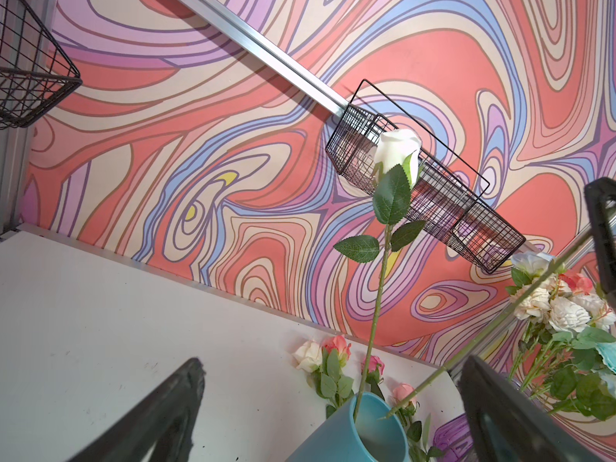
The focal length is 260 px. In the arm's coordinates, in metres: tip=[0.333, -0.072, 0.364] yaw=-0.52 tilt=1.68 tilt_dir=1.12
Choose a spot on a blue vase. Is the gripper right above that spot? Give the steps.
Blue vase: pixel (336, 435)
Going straight down, the gripper lands: below the picture
Error right in the picture ≈ 0.108 m
Error up in the picture ≈ 0.103 m
Picture right, in the arm's axes = (cos(yaw), sin(yaw)) = (cos(-0.52), sin(-0.52)) = (0.868, -0.497)
Picture up, in the arm's axes = (-sin(yaw), cos(yaw)) = (0.497, 0.868)
Move = error right × picture right + error up × picture up = 0.108 × (0.868, -0.497) + 0.103 × (0.497, 0.868) = (0.145, 0.036) m
Goal = tip + move = (0.333, -0.072) + (0.145, 0.036) = (0.478, -0.036) m
Length of the move = √(0.145² + 0.036²) = 0.149 m
Lined up (within 0.02 m)? 0.149 ≥ 0.02, so no
